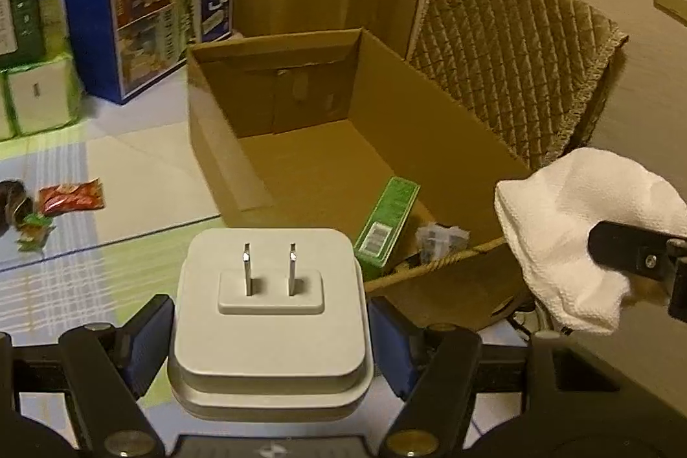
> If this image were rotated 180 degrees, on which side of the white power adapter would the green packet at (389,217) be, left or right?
left
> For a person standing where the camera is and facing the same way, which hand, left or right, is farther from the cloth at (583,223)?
left
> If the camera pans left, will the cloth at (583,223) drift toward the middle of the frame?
no
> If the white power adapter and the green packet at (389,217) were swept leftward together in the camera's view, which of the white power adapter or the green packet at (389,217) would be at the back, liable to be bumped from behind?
the green packet
